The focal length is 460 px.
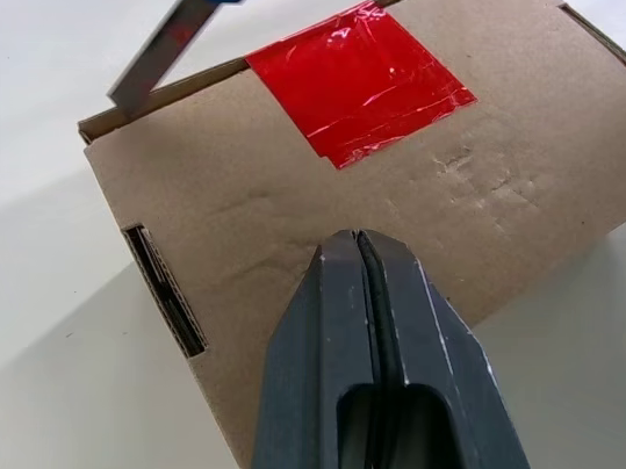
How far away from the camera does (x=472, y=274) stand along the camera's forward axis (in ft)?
0.340

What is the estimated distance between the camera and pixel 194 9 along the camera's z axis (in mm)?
113

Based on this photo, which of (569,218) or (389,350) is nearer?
(389,350)

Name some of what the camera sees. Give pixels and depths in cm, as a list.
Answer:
- red tape (359, 96): 12.3 cm

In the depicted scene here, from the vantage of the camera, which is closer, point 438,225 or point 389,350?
point 389,350

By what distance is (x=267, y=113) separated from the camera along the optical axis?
0.121 m

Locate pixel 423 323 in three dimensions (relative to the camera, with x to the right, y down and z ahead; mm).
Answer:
(16, 13, 65)

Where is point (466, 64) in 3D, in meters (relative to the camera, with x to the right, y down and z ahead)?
(0.044, -0.049, 0.128)

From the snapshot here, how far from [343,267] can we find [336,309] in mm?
16

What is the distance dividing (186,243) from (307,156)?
3.7cm

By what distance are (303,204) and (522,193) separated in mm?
53

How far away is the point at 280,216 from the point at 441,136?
0.048 meters

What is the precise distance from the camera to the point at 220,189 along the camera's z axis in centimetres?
11.2

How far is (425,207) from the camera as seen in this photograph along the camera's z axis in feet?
0.365

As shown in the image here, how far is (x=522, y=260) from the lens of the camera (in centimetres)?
10.5

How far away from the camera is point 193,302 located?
10.1 cm

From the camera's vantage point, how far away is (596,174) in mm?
109
